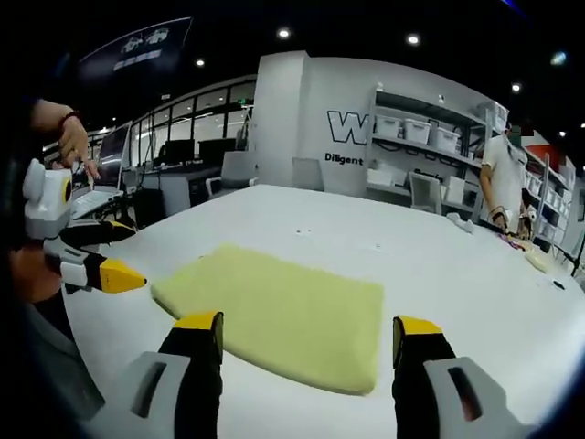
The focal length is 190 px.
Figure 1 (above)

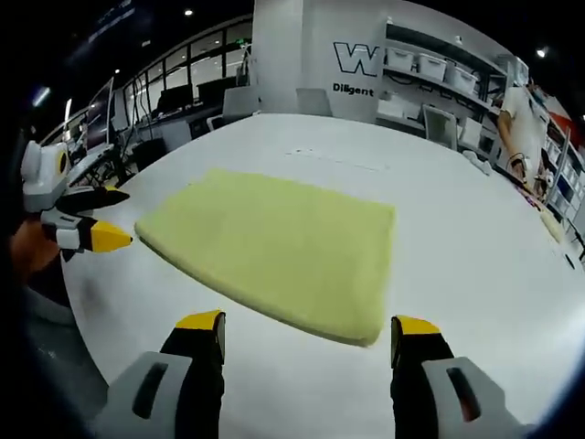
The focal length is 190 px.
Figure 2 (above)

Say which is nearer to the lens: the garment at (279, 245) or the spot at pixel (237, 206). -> garment at (279, 245)
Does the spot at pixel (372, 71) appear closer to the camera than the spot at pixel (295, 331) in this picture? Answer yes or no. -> no
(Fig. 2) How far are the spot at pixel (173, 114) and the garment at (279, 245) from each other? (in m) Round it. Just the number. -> 2.9
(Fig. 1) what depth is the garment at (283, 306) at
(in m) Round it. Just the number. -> 0.3
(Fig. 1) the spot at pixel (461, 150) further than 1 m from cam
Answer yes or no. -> yes
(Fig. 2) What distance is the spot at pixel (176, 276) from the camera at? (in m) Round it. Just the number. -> 0.2
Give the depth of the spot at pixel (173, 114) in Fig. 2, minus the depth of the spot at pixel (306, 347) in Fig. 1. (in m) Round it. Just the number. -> 1.7
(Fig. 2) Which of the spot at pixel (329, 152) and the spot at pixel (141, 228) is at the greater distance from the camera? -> spot at pixel (329, 152)
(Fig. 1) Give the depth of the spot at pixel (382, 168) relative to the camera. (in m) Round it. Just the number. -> 2.1
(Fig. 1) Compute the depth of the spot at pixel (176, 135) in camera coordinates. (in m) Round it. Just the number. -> 3.6
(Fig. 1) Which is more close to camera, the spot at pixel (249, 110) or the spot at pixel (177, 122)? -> spot at pixel (249, 110)
